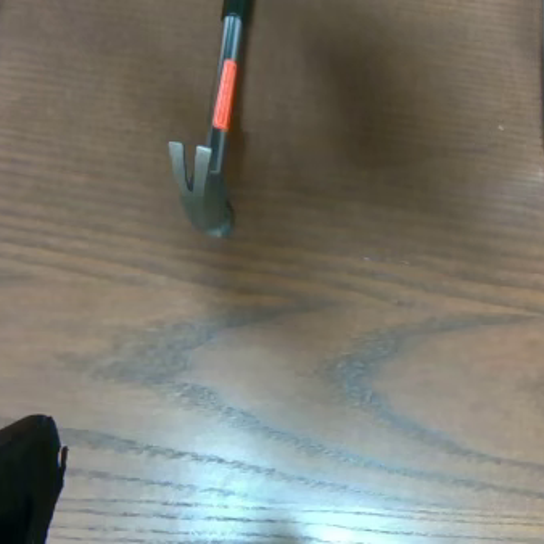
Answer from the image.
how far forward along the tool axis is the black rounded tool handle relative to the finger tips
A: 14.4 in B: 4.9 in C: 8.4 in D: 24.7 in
C
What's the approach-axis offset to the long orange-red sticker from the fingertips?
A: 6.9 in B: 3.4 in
A
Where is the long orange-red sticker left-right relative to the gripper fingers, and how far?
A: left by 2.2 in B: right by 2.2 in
A
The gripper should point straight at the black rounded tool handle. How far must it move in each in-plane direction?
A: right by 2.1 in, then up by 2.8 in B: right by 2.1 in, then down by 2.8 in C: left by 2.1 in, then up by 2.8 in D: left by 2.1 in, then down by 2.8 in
C
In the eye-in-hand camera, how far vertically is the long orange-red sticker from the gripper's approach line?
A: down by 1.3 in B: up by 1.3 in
B
